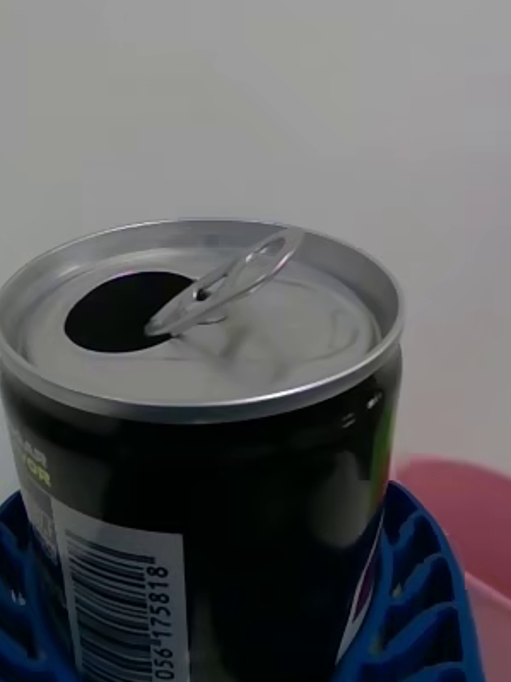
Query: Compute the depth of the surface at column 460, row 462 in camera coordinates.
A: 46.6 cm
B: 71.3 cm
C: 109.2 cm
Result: A
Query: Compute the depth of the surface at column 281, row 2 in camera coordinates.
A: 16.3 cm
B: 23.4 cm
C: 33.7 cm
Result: C
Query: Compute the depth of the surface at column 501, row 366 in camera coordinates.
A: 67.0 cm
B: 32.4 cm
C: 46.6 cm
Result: C
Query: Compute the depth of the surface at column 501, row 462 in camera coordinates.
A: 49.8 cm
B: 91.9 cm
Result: A
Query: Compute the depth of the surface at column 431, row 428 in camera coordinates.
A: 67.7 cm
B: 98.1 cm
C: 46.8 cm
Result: C
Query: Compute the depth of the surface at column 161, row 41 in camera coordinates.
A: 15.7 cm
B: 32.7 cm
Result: B
